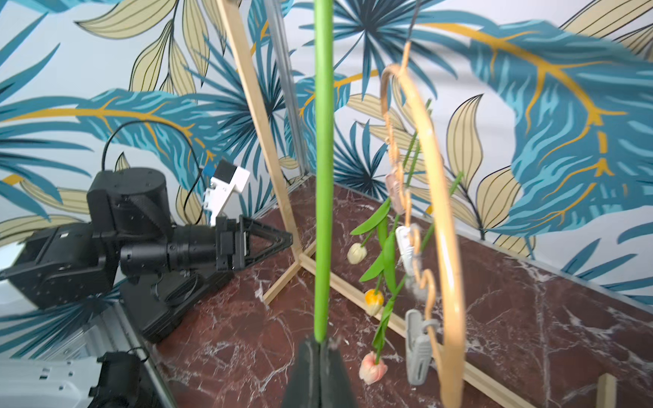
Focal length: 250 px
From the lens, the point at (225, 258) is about 12.2 inches away.
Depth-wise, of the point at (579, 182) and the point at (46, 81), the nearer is the point at (46, 81).
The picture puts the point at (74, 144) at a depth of 19.9 inches.
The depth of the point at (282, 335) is 22.3 inches.
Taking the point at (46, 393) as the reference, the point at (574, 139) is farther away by 6.5 inches.
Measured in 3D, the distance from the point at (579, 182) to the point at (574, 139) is 3.4 inches.
